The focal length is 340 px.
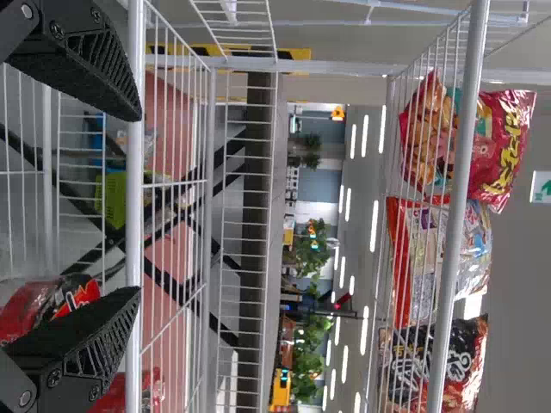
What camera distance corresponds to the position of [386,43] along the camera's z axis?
56.90 inches

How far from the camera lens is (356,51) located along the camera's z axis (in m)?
1.463

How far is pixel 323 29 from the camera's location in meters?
1.462

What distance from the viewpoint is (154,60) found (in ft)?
1.685
